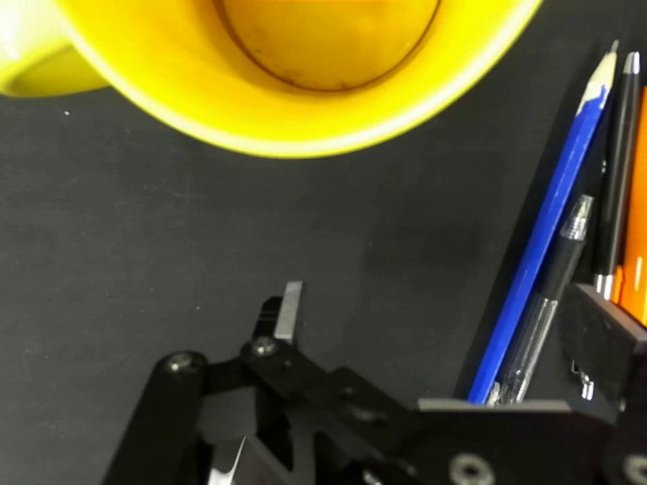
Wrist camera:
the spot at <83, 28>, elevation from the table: 9 cm
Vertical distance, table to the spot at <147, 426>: 10 cm
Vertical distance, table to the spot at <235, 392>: 9 cm
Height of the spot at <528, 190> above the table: 0 cm
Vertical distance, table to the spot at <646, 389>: 9 cm
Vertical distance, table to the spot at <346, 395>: 10 cm
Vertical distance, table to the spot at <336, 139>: 10 cm
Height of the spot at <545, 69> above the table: 0 cm
